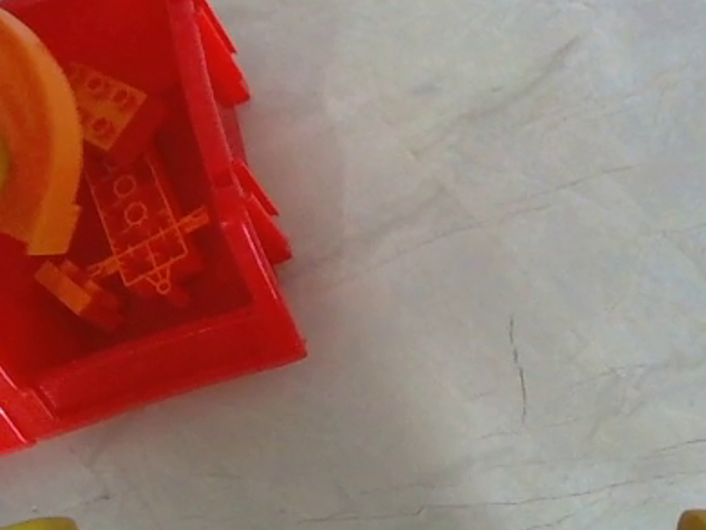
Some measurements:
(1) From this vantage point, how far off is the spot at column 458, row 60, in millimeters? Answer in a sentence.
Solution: The spot at column 458, row 60 is at a depth of 345mm.
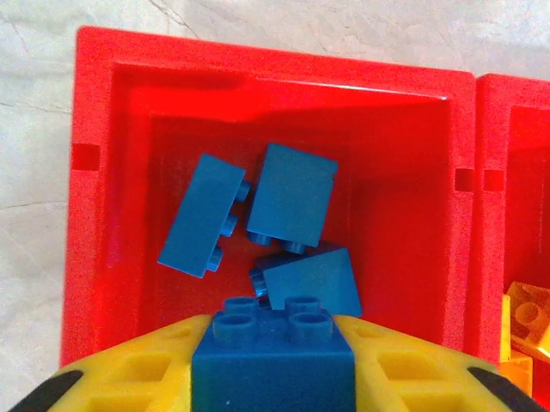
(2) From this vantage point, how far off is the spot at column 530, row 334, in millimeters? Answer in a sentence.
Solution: The spot at column 530, row 334 is at a depth of 171mm.
